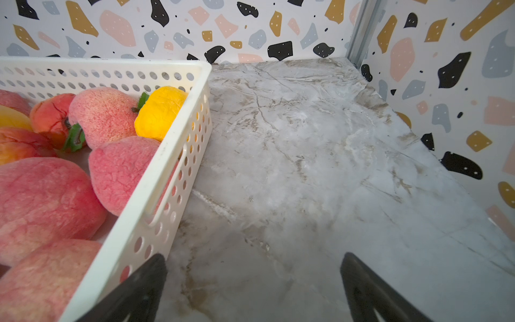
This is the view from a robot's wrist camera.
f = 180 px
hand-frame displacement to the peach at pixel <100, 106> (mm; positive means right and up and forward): (-155, +51, +121)
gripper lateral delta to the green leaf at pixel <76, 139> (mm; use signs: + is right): -190
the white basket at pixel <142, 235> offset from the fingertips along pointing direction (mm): 11
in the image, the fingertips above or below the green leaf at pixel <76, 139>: below
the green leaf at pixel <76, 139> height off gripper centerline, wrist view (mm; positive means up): +21
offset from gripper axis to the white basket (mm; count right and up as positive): (-64, +6)
